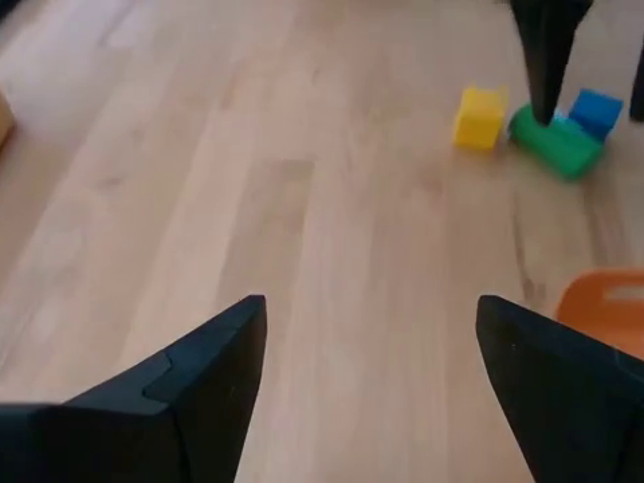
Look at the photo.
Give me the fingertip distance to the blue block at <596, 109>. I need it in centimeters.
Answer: The fingertips are 28.2 centimeters from the blue block at <596, 109>.
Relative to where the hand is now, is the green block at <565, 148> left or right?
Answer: Right for the green block at <565, 148>.
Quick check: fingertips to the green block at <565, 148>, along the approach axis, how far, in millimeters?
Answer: 202 millimeters forward.
